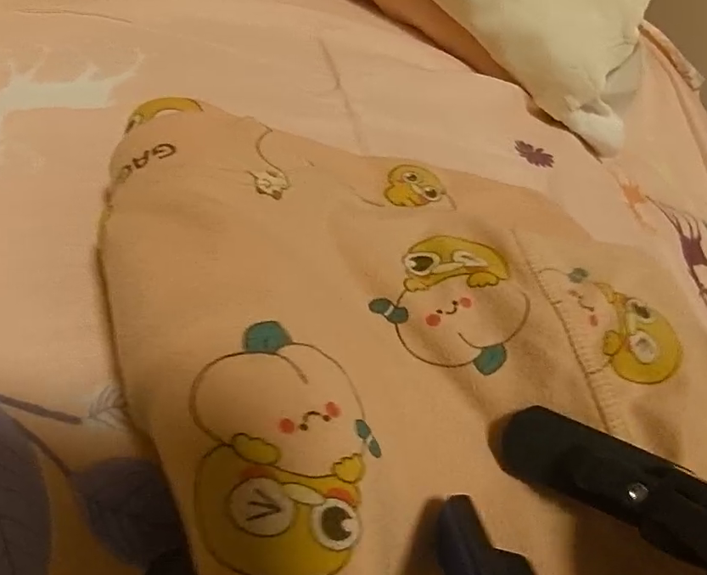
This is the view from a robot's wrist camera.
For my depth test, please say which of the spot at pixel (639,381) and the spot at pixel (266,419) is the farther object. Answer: the spot at pixel (639,381)
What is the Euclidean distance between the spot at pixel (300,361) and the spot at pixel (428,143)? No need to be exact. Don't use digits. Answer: one hundred sixty-eight millimetres
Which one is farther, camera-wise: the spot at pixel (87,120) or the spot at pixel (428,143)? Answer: the spot at pixel (428,143)
